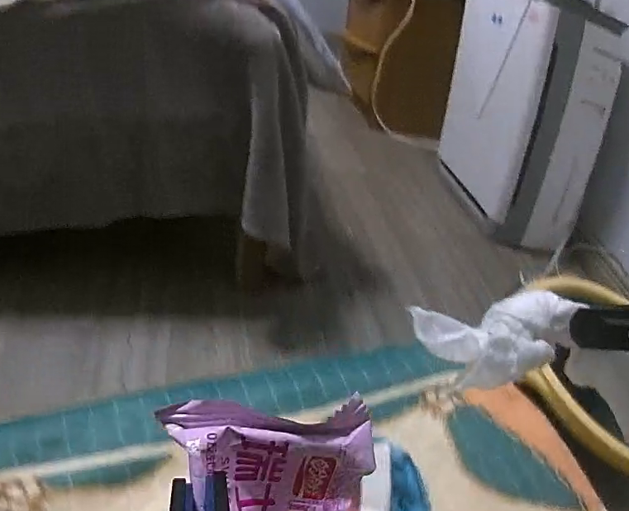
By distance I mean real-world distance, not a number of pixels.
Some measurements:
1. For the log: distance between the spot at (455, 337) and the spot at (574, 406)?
223 mm
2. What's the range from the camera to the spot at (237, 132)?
690 mm
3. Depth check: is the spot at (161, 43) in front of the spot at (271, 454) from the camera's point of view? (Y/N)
N
